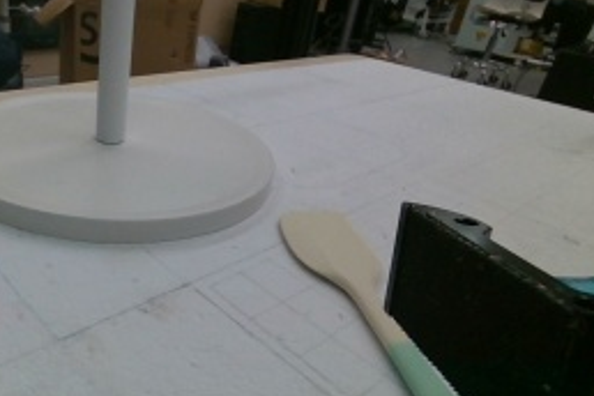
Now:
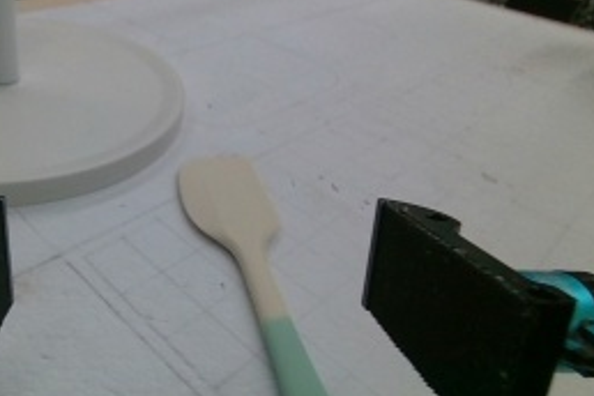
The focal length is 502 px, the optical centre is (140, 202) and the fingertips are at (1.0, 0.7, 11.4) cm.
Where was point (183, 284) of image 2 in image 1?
[304, 313]
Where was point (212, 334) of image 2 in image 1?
[342, 355]
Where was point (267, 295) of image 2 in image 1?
[385, 325]
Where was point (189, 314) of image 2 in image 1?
[316, 337]
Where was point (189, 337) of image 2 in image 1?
[321, 356]
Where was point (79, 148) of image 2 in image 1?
[190, 196]
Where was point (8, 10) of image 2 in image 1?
[124, 80]
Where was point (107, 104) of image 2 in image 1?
[206, 163]
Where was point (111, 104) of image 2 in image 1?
[210, 163]
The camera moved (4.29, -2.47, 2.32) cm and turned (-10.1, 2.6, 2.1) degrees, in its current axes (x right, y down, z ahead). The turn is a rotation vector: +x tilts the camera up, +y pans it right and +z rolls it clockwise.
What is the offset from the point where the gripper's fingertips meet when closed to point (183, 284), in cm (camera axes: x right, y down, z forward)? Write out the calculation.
Match in image 1: (304, 313)
Lens distortion: small
Without the rotation = (304, 313) rotated by (10.1, -2.6, -2.1) degrees = (278, 216)
Parallax in x = 278 - 183 = 95 px
Pixels from centre = 278 - 140 = 138 px
Depth = (focal length × move right - pixels from centre × move ahead) / parallax = (502 × 4.29 - 138 × 2.32) / 95 = (2153.58 - 320.16) / 95 = 1833.42 / 95 = 19.3 cm
Right of the camera = (x - centre x) × depth / focal length = (183 - 140) × 19.3 / 502 = 1.7 cm
Down from the camera = (y - centre y) × depth / focal length = (284 - 202) × 19.3 / 502 = 3.2 cm
Offset = (right, down, depth) - fingertips = (1.7, 3.2, 19.3) - (1.0, 0.7, 11.4) = (0.7, 2.5, 7.9) cm
Between the fingers? no
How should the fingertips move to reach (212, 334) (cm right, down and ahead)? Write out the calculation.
Match in image 1: (342, 355)
Lens distortion: small
Without the rotation = (342, 355) rotated by (10.1, -2.6, -2.1) degrees = (313, 254)
Parallax in x = 313 - 212 = 101 px
Pixels from centre = 313 - 140 = 173 px
Depth = (focal length × move right - pixels from centre × move ahead) / parallax = (502 × 4.29 - 173 × 2.32) / 101 = (2153.58 - 401.36) / 101 = 1752.22 / 101 = 17.3 cm
Right of the camera = (x - centre x) × depth / focal length = (212 - 140) × 17.3 / 502 = 2.5 cm
Down from the camera = (y - centre y) × depth / focal length = (334 - 202) × 17.3 / 502 = 4.5 cm
Offset = (right, down, depth) - fingertips = (2.5, 4.5, 17.3) - (1.0, 0.7, 11.4) = (1.5, 3.8, 5.9) cm
Between the fingers? no
